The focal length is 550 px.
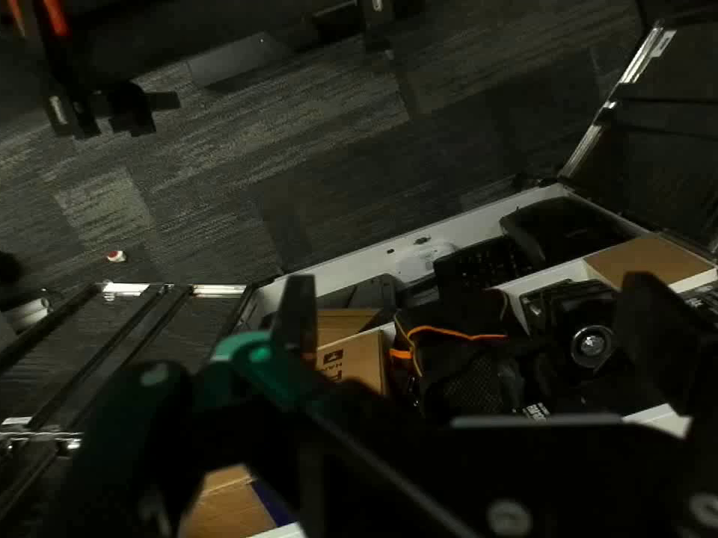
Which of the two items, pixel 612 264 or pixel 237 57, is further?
pixel 237 57

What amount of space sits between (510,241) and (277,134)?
0.728 m

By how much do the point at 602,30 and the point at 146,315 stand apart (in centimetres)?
135.7

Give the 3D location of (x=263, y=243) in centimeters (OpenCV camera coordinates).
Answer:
(-27.7, -7.4, 161.4)

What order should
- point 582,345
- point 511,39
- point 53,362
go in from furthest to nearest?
point 511,39
point 53,362
point 582,345

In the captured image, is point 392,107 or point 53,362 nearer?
point 53,362

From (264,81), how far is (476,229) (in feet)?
2.260

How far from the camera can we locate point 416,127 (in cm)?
149.9

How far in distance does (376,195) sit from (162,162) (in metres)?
0.602

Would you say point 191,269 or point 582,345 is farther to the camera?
point 191,269

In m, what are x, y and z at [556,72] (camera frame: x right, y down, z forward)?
(0.533, -0.531, 1.444)

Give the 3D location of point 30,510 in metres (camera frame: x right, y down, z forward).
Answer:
(-0.407, 0.300, 0.705)

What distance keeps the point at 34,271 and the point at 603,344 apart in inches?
62.11

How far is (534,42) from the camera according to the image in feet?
4.670

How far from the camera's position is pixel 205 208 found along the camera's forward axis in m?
1.586

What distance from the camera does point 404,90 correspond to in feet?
4.825

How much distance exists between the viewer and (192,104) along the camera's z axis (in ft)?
4.912

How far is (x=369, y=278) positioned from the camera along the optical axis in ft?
4.732

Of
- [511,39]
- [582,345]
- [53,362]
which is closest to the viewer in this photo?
[582,345]

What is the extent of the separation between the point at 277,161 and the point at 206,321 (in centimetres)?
52.3

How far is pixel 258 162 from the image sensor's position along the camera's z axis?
154.1 cm

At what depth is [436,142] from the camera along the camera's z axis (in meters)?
1.511

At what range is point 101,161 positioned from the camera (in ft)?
5.093
